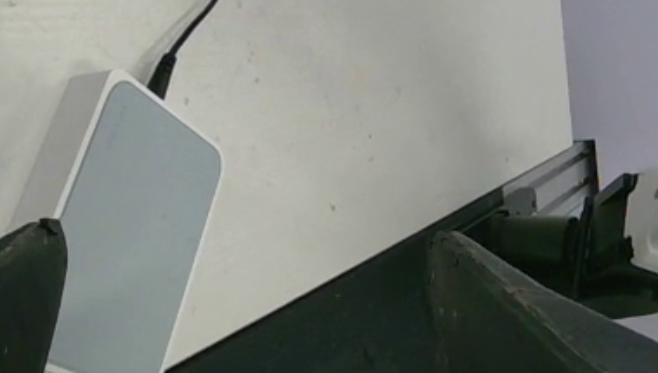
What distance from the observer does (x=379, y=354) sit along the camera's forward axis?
0.451m

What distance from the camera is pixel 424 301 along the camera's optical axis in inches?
19.85

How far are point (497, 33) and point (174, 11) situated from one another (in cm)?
37.8

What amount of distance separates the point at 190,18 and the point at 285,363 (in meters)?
0.173

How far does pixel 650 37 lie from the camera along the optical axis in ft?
2.563

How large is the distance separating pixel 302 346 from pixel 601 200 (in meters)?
0.245

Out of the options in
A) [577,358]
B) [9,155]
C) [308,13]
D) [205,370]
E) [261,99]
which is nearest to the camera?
[577,358]

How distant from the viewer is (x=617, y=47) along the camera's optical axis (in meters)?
0.800

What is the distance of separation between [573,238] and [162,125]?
0.355 meters

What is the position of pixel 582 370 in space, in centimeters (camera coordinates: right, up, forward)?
(2.7, -1.9, 8.2)

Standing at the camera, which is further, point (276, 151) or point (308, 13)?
point (308, 13)

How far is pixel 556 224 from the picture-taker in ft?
1.807

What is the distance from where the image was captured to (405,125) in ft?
1.595

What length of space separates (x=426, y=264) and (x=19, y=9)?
0.331 m

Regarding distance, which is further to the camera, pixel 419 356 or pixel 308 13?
pixel 419 356

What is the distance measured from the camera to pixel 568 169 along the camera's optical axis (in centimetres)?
78.7

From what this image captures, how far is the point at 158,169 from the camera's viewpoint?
10.75 inches

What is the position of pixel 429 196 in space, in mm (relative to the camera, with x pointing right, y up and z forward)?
(67, -7, 515)

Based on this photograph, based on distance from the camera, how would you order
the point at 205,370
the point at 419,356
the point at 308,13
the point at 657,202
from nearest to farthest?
the point at 205,370
the point at 308,13
the point at 657,202
the point at 419,356

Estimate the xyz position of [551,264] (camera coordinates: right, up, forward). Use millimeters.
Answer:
(154, -54, 539)

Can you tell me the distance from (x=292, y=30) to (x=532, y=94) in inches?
14.65

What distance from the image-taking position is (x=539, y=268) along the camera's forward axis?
547 mm

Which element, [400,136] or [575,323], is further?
[400,136]
